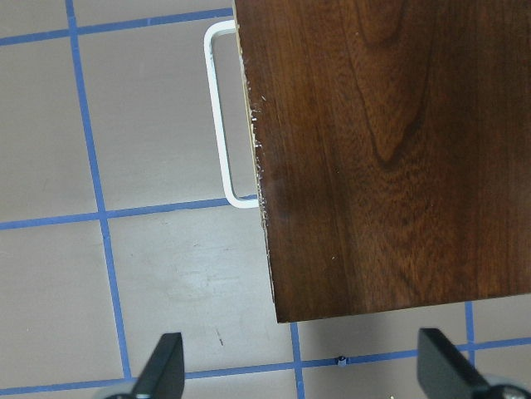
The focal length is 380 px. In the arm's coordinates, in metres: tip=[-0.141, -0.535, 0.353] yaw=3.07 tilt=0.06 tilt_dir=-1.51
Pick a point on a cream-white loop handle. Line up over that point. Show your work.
Cream-white loop handle: at (227, 27)
Spot straight below the gripper: (286, 262)
Gap right in the image ≈ -0.046 m
Gap up in the image ≈ 0.201 m
Image right, in the arm's axes = (cos(yaw), sin(yaw)) = (cos(3.07), sin(3.07)) = (-0.997, 0.072)
Image up, in the arm's axes = (-sin(yaw), cos(yaw)) = (-0.072, -0.997)
Move = gap right · image right + gap up · image up = -0.046 · (-0.997, 0.072) + 0.201 · (-0.072, -0.997) = (0.031, -0.204) m
Goal = tip + move = (-0.141, -0.535) + (0.031, -0.204) = (-0.110, -0.739) m
Length of the move = √(0.031² + (-0.204)²) = 0.206 m
Lined up already (within 0.02 m)? 0.206 ≥ 0.02, so no
